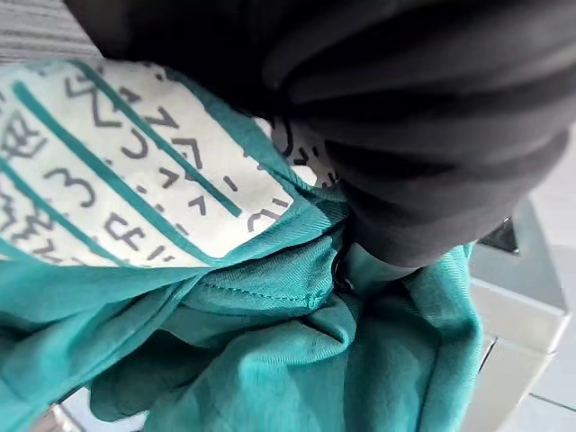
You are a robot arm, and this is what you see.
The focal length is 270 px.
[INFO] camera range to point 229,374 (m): 0.073
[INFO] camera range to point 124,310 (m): 0.074
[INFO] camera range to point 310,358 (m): 0.081
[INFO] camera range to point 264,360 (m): 0.076
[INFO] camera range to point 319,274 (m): 0.079
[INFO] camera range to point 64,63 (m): 0.049
